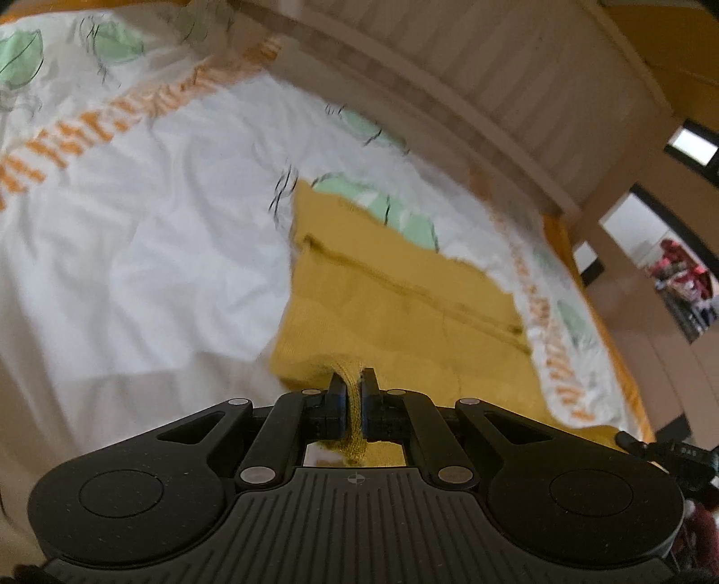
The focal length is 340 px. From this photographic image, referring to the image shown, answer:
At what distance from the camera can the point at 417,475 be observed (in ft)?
0.201

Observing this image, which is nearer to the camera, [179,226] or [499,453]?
[499,453]

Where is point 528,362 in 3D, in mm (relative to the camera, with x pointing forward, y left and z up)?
(432, -250, -89)

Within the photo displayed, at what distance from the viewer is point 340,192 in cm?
46.8

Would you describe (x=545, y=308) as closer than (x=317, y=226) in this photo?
No

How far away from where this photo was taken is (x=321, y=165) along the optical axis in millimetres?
495

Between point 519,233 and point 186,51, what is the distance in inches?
38.82

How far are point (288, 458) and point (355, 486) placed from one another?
17 millimetres

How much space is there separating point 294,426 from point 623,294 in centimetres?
124.3

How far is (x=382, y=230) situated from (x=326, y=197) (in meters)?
0.089

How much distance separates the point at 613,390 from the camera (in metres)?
0.587

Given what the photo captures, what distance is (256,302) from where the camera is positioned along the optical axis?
253mm

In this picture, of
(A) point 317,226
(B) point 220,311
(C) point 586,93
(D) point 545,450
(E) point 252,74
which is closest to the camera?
(D) point 545,450

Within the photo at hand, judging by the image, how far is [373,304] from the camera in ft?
1.080

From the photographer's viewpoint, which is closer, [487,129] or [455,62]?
[455,62]

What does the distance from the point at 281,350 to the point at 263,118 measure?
458 mm

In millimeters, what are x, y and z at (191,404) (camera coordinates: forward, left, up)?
(172, 95, -61)

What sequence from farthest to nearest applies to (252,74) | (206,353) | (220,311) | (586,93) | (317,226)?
1. (586,93)
2. (252,74)
3. (317,226)
4. (220,311)
5. (206,353)

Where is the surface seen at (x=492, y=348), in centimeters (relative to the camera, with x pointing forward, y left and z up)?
(39.6, -17.4, -6.1)

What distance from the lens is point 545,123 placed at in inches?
39.50

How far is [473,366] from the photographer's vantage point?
1.138ft

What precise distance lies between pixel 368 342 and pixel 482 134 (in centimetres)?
108.6

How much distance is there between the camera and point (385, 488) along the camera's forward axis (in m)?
0.058
